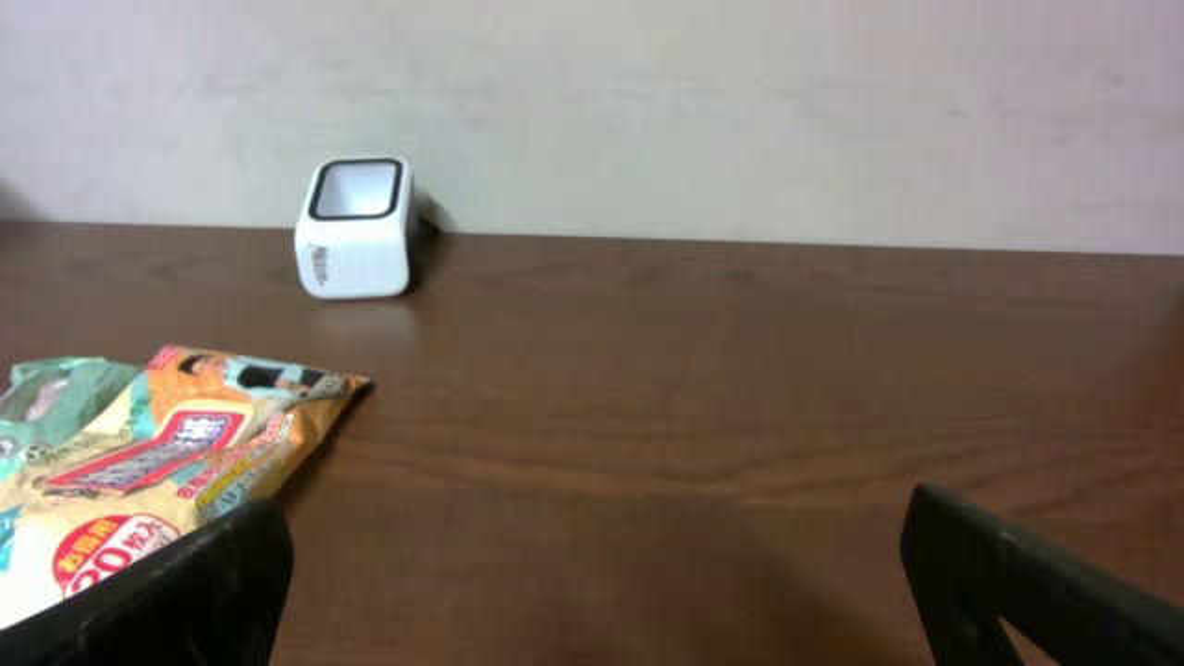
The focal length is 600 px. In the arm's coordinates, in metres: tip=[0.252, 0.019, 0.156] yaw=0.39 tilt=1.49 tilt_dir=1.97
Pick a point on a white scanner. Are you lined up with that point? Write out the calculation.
White scanner: pixel (356, 228)
Spot straight below the gripper: below the picture
Offset right in the picture ≈ -0.185 m
Offset up in the picture ≈ 0.379 m
Picture right, in the arm's axes = (cos(yaw), sin(yaw)) = (cos(0.39), sin(0.39)) = (0.925, 0.380)
Picture up, in the arm's axes = (-sin(yaw), cos(yaw)) = (-0.380, 0.925)
Move = offset right * picture right + offset up * picture up = -0.185 * (0.925, 0.380) + 0.379 * (-0.380, 0.925) = (-0.315, 0.280) m
Goal = tip + move = (0.252, 0.019) + (-0.315, 0.280) = (-0.063, 0.299) m
Length of the move = sqrt((-0.315)^2 + 0.280^2) = 0.421 m
Lined up (within 0.02 m)? 0.421 >= 0.02, so no
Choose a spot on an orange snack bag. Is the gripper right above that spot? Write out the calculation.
Orange snack bag: pixel (169, 454)
Spot straight below the gripper: below the picture
Offset right in the picture ≈ -0.216 m
Offset up in the picture ≈ 0.166 m
Picture right, in the arm's axes = (cos(yaw), sin(yaw)) = (cos(0.39), sin(0.39)) = (0.925, 0.380)
Picture up, in the arm's axes = (-sin(yaw), cos(yaw)) = (-0.380, 0.925)
Move = offset right * picture right + offset up * picture up = -0.216 * (0.925, 0.380) + 0.166 * (-0.380, 0.925) = (-0.263, 0.071) m
Goal = tip + move = (0.252, 0.019) + (-0.263, 0.071) = (-0.011, 0.090) m
Length of the move = sqrt((-0.263)^2 + 0.071^2) = 0.272 m
Lined up (within 0.02 m)? 0.272 >= 0.02, so no
